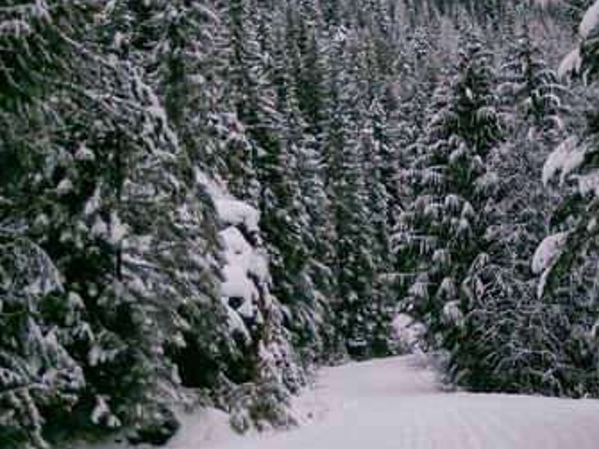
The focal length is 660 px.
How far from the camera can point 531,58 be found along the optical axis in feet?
90.3

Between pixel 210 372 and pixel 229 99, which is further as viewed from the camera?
pixel 229 99

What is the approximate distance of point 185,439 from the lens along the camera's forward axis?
13602mm

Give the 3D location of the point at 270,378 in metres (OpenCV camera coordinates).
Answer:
(-0.71, 3.98, 17.29)

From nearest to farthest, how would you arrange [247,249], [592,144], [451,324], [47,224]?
1. [592,144]
2. [47,224]
3. [247,249]
4. [451,324]

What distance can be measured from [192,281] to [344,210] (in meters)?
32.1

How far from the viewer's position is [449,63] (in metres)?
27.4

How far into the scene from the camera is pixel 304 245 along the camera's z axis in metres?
34.8

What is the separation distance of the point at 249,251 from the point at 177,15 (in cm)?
685

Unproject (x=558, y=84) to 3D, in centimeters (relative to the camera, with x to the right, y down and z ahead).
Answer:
(1106, -595, 2743)

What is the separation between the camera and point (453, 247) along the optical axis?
26.0 m

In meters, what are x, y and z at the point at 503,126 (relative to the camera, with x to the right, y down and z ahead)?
(8.20, -3.95, 26.04)

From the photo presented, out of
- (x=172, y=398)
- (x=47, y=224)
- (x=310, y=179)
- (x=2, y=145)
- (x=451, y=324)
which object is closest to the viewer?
(x=2, y=145)

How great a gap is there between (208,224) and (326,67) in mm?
44977

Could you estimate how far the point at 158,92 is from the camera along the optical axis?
15.6 meters

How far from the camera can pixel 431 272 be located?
86.7ft

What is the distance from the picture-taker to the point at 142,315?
1228 centimetres

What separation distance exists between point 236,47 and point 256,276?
1609 centimetres

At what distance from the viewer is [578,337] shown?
2330 cm

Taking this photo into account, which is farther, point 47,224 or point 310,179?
point 310,179

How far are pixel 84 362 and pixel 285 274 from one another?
20.4 m

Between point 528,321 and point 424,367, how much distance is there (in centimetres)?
1030
